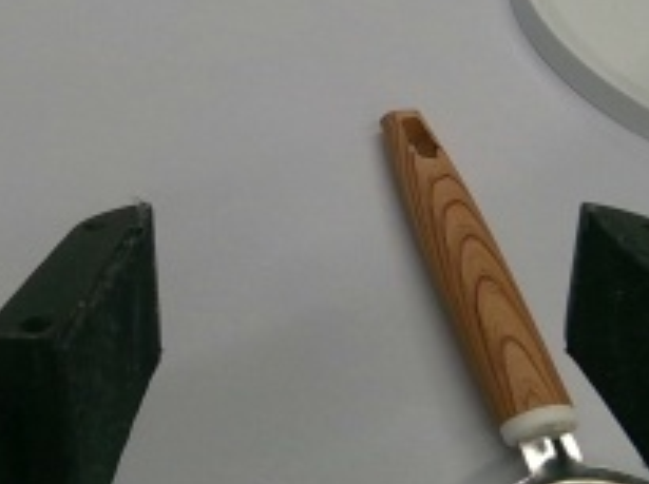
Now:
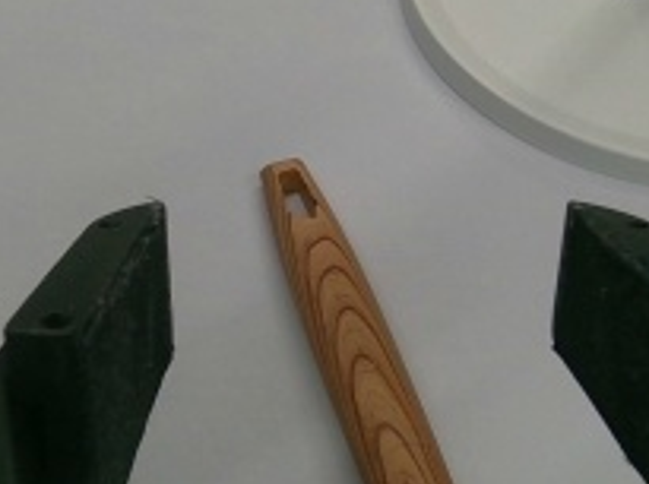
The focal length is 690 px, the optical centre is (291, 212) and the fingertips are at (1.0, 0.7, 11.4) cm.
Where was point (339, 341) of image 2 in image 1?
[463, 263]
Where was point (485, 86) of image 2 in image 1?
[596, 74]
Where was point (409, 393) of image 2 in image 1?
[528, 315]
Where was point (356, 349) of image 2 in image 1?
[480, 271]
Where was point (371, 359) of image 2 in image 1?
[495, 280]
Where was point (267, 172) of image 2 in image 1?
[388, 119]
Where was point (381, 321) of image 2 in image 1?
[499, 253]
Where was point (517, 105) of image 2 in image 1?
[625, 92]
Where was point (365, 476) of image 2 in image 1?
[485, 383]
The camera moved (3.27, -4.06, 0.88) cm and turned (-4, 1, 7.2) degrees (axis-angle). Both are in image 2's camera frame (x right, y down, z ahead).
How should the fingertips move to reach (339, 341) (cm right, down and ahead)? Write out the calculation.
Match in image 1: (463, 263)
Lens distortion: small
Without the rotation = (463, 263) rotated by (4, -1, -7.2) degrees = (452, 194)
Shift in y = 194 - 341 = -147 px
Pixels from centre = 194 - 212 = -18 px
Depth = (focal length * move down - pixels from centre * move ahead) / shift = (690 * (-4.06) - (-18) * 0.88) / (-147) = (-2801.4 - (-15.84)) / (-147) = -2785.56 / (-147) = 18.9 cm
Right of the camera = (x - centre x) * depth / focal length = (339 - 291) * 18.9 / 690 = 1.3 cm
Down from the camera = (y - centre y) * depth / focal length = (341 - 212) * 18.9 / 690 = 3.5 cm
From the fingertips = (right, down, depth) - fingertips = (1.3, 3.5, 18.9) - (1.0, 0.7, 11.4) = (0.3, 2.8, 7.5) cm
Would closing now pinch that exact spot? no
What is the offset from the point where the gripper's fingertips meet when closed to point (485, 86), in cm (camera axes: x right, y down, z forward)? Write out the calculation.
Match in image 1: (596, 74)
Lens distortion: small
Without the rotation = (596, 74) rotated by (4, -1, -7.2) degrees = (564, -13)
Shift in y = -13 - 86 = -99 px
Pixels from centre = -13 - 212 = -225 px
Depth = (focal length * move down - pixels from centre * move ahead) / shift = (690 * (-4.06) - (-225) * 0.88) / (-99) = (-2801.4 - (-198)) / (-99) = -2603.4 / (-99) = 26.3 cm
Right of the camera = (x - centre x) * depth / focal length = (485 - 291) * 26.3 / 690 = 7.4 cm
Down from the camera = (y - centre y) * depth / focal length = (86 - 212) * 26.3 / 690 = -4.8 cm
From the fingertips = (right, down, depth) - fingertips = (7.4, -4.8, 26.3) - (1.0, 0.7, 11.4) = (6.4, -5.5, 14.9) cm
Would closing now pinch that exact spot? no
